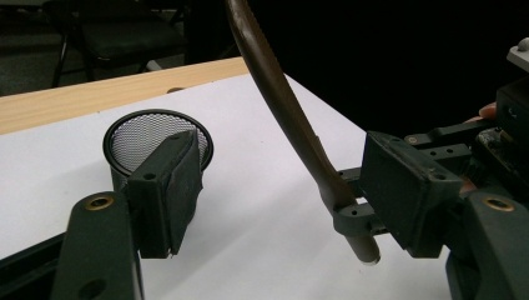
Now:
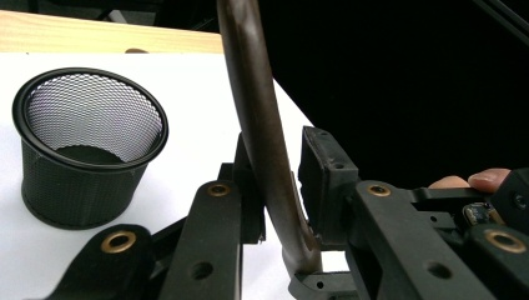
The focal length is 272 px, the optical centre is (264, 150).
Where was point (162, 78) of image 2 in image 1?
[200, 106]
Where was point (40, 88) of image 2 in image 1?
[116, 132]
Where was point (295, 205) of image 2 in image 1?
moved
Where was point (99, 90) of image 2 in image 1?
[155, 125]
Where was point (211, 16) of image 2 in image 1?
[232, 42]
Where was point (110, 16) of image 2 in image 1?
[148, 67]
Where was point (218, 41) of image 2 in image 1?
[241, 63]
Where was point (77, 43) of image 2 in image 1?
[130, 95]
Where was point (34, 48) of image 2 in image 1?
[101, 107]
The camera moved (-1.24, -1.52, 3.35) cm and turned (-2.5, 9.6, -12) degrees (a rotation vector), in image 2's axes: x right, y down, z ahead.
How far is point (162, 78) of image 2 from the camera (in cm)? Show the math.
Match in image 1: (200, 106)
Lens distortion: small
With the camera's turn undone = (200, 106) rotated by (2.5, -9.6, 12) degrees = (162, 73)
Shift in y = 73 − 78 = -5 px, too small to triangulate
Estimated depth ≈ 38.6 cm
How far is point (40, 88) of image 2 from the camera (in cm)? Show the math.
Match in image 1: (116, 132)
Lens distortion: small
With the camera's turn undone = (116, 132) rotated by (2.5, -9.6, 12) degrees = (59, 78)
Shift in x = 59 − 40 = 19 px
Pixels from centre = 59 − 264 = -205 px
Depth = (focal length × move right − pixels from centre × move ahead) ÷ shift = (272 × (-1.24) − (-205) × 3.35) ÷ 19 = (-337.28 − (-686.75)) ÷ 19 = 349.47 ÷ 19 = 18.4 cm
